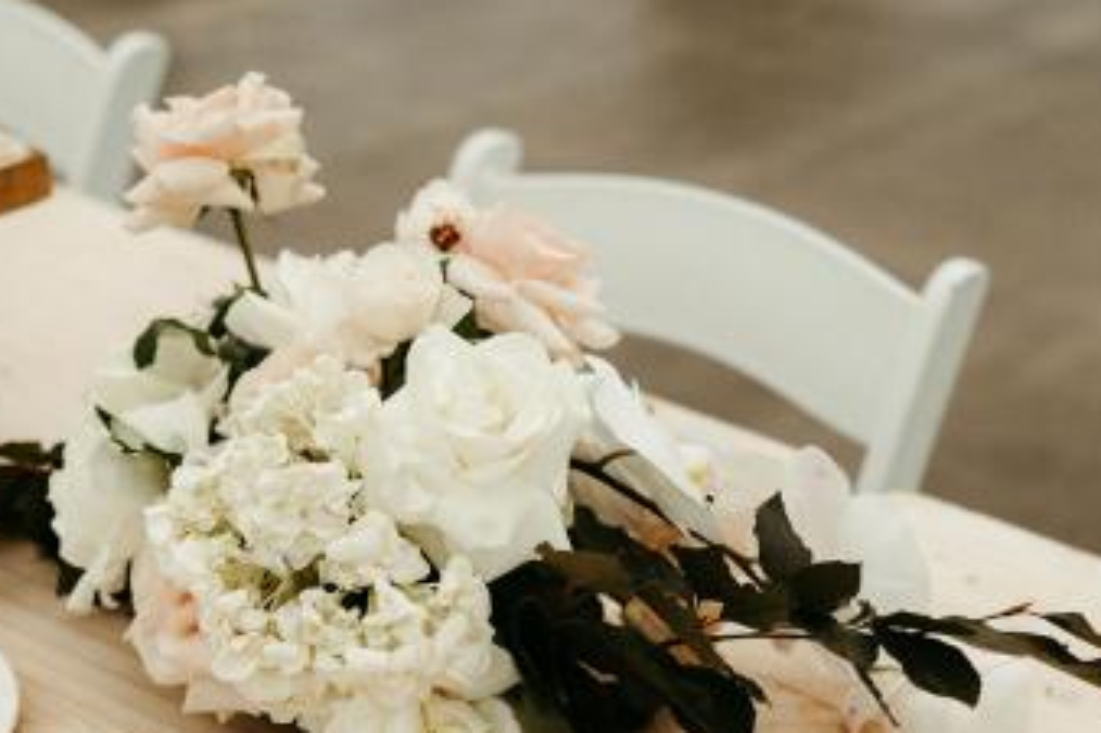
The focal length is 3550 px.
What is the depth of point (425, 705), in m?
1.773
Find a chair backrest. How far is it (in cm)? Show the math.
Pixel: (763, 301)
Edge pixels: (457, 151), (952, 392)
Size in the image = √((952 − 457)² + (392 − 151)²) = 551 px
Physical size ≈ 36.7 cm
Distance = focal length × physical size / size in the image = 3550 × 36.7 / 551 = 236.5 cm
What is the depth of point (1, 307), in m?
2.467
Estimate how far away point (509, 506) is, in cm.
172.7
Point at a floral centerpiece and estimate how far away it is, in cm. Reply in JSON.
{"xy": [447, 516], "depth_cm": 172.5}
